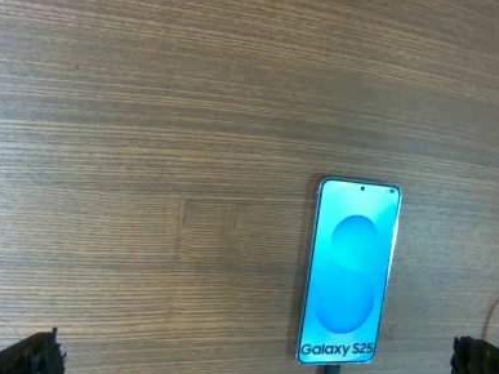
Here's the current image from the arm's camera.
Prompt: Can you tell how far the phone at (357, 204) is from the camera? Reply in plain English.
Response: The phone at (357, 204) sits about 318 mm away.

Prompt: Guess the length of the phone at (357, 204). Reply in plain English.
Response: Looks like 145 mm.

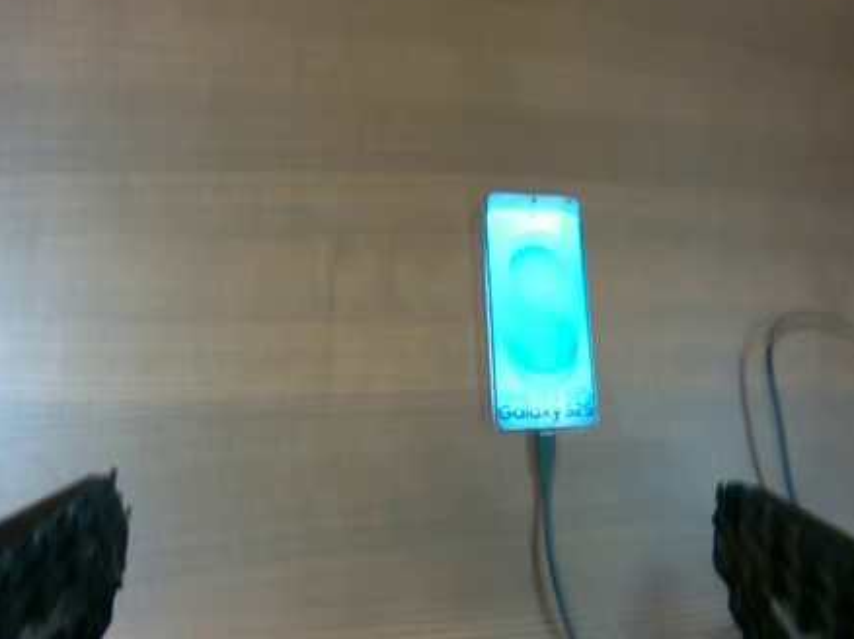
Prompt: Can you tell how far the phone at (537, 289) is from the camera? Reply in plain English.
Response: The phone at (537, 289) sits about 411 mm away.

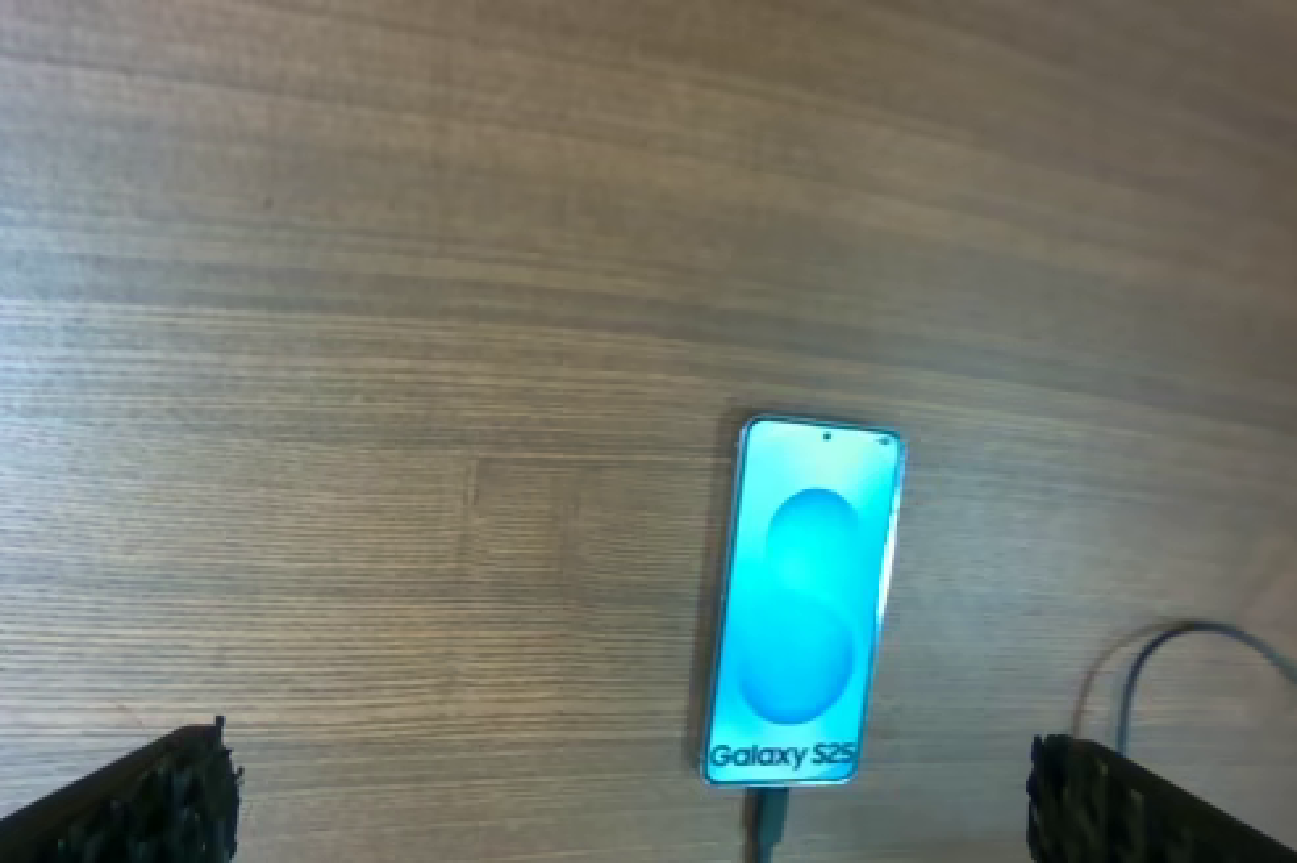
Prompt: Can you tell how far the phone at (819, 472) is from the camera? Reply in plain English.
Response: The phone at (819, 472) sits about 332 mm away.

